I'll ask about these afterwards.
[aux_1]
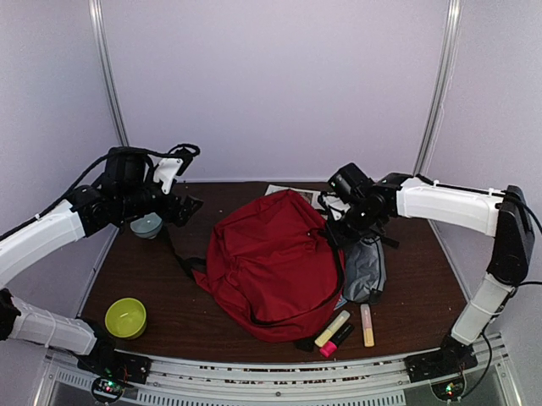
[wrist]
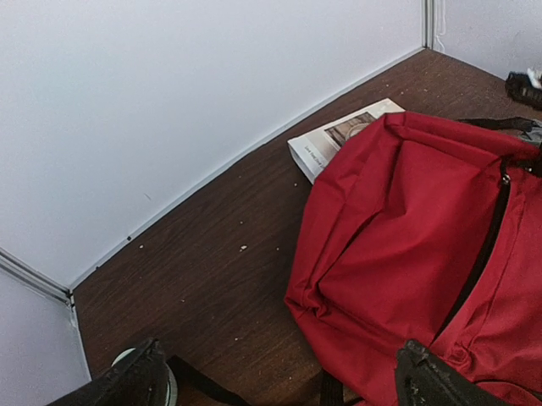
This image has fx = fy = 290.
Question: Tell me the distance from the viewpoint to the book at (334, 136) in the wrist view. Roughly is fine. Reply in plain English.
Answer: 464 millimeters.

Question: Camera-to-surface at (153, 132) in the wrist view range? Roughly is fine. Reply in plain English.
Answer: The camera is 450 millimeters from the surface at (153, 132) in the wrist view.

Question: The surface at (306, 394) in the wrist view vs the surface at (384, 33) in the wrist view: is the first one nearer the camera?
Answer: yes

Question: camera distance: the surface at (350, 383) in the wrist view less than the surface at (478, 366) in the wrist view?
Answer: no

